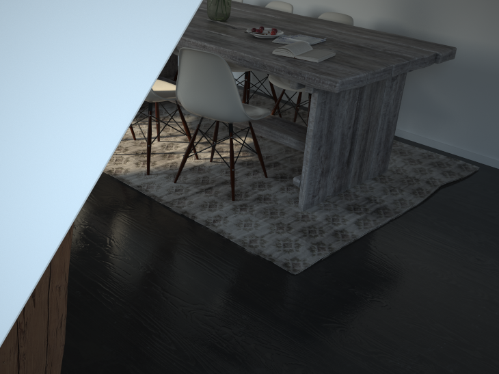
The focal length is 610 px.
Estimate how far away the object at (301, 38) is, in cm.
329.3
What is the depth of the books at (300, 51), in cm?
299.4
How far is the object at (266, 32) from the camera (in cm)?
334.4
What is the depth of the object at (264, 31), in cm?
335.3
